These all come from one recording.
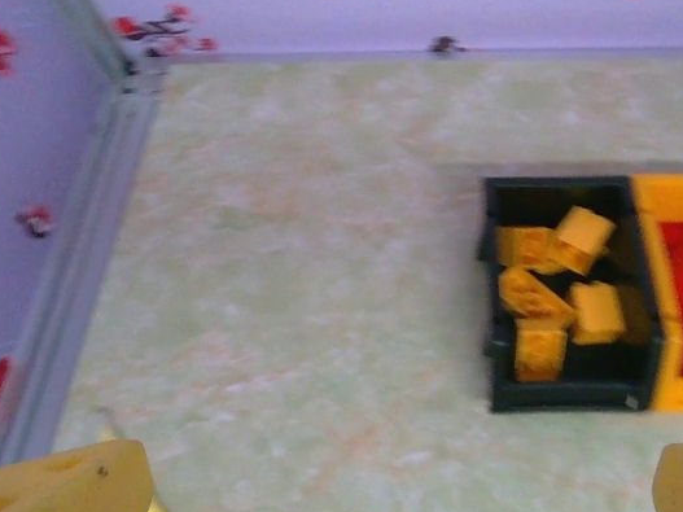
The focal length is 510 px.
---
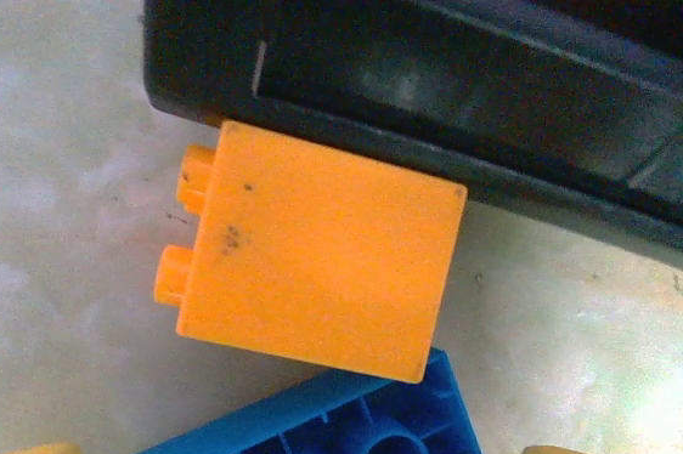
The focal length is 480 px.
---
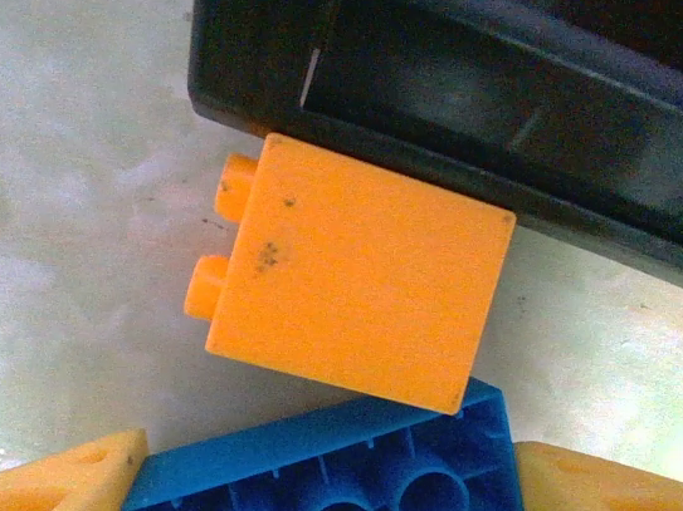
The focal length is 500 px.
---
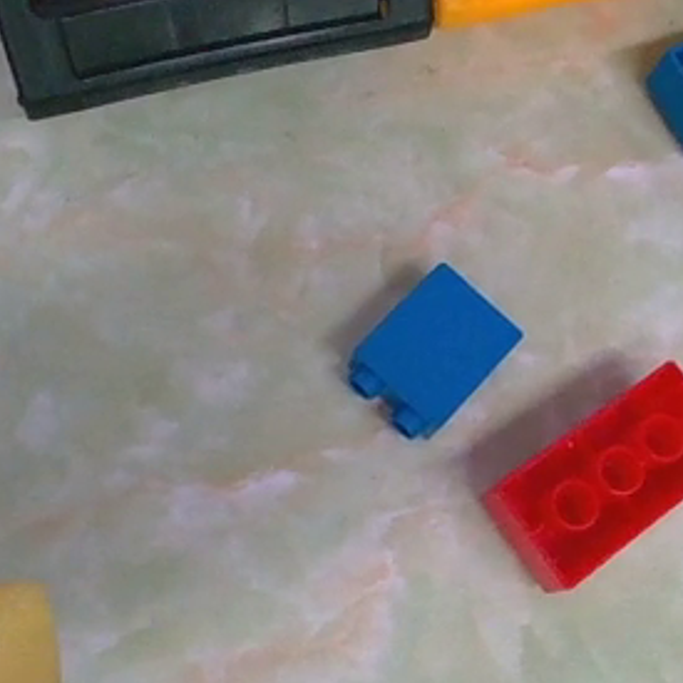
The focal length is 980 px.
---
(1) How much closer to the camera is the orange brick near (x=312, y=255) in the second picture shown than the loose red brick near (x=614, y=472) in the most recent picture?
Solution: 19cm
